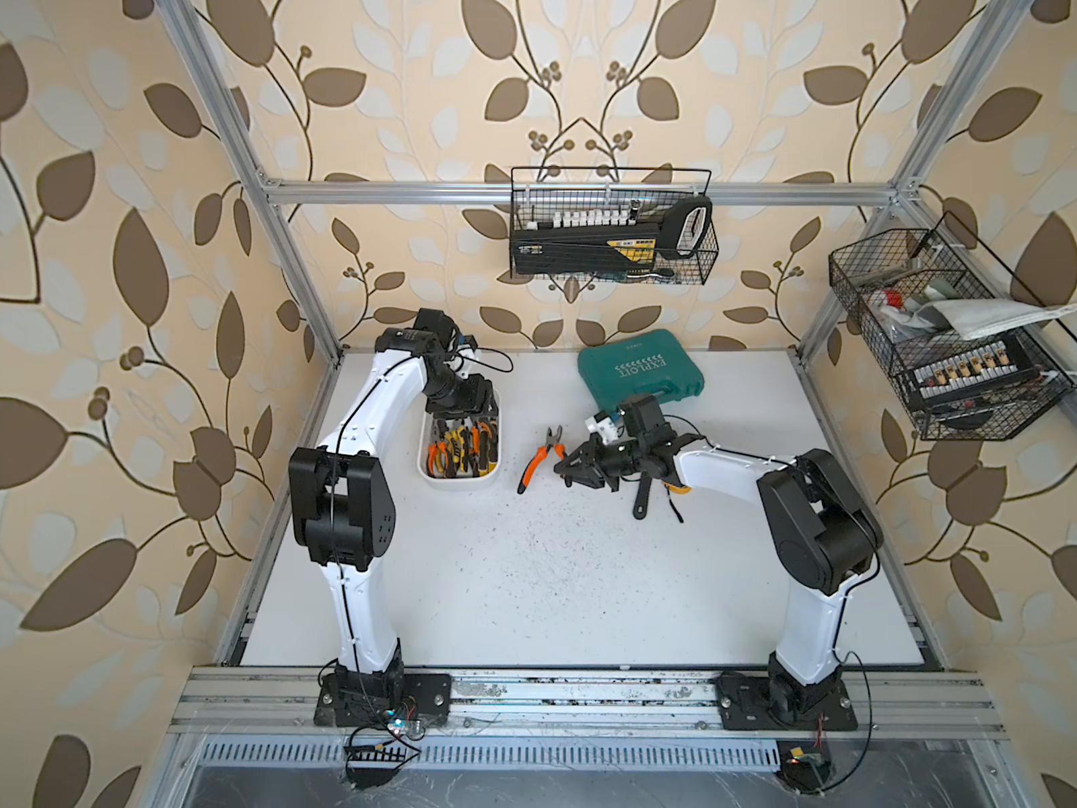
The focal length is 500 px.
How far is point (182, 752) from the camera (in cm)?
71.6
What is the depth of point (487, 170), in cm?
91.9
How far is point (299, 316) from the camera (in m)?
1.132
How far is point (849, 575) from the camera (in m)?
0.548
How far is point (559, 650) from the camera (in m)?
0.809
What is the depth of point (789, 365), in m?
1.209
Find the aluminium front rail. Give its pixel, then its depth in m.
(210, 701), 0.766 m
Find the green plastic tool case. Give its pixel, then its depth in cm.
(651, 367), 113.3 cm
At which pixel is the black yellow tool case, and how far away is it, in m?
(538, 250), 0.846 m
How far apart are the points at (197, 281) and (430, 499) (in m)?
0.543
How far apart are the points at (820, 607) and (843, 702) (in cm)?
33.2
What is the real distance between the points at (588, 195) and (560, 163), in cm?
7.7
